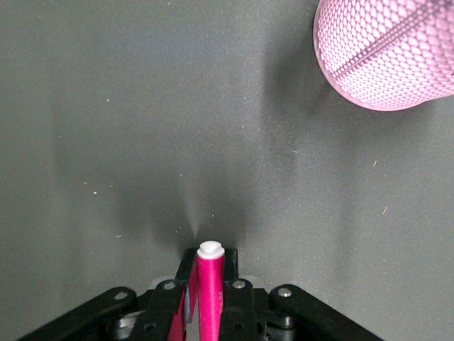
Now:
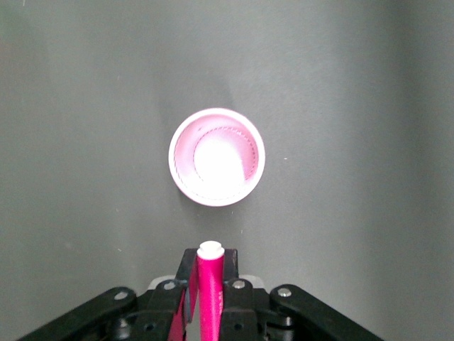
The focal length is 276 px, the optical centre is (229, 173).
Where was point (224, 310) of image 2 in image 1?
on the gripper
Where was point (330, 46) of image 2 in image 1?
out of view
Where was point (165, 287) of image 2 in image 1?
on the gripper
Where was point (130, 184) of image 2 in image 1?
[153, 40]
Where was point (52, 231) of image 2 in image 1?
out of view
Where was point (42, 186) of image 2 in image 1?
out of view
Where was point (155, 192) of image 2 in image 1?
[208, 75]
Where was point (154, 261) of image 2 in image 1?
[170, 235]
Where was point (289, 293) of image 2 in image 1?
on the gripper
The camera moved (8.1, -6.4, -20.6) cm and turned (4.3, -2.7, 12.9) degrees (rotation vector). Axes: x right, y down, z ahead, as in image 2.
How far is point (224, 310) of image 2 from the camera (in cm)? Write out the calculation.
In image 1: it moves with the camera, so can't triangulate
Depth ≈ 9.4 cm
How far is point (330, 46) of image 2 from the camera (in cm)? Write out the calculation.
In image 1: out of view, so can't triangulate
Depth ≈ 33.8 cm
